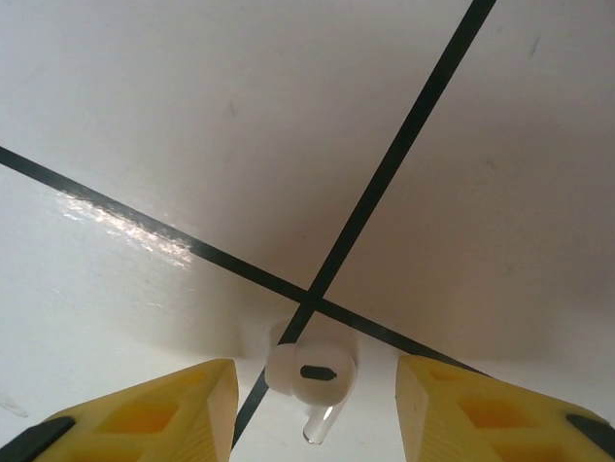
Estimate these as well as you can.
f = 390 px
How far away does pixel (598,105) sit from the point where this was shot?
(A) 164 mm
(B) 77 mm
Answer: B
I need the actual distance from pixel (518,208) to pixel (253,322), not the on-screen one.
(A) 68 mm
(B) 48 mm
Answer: A
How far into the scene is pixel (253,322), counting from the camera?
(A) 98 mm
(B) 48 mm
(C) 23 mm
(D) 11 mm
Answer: A
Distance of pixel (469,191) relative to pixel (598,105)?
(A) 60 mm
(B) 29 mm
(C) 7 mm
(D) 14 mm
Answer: B
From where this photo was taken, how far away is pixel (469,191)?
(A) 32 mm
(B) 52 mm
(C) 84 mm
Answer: C
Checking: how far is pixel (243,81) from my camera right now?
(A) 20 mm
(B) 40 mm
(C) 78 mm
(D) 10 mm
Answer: C
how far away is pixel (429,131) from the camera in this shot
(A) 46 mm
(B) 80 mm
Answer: B
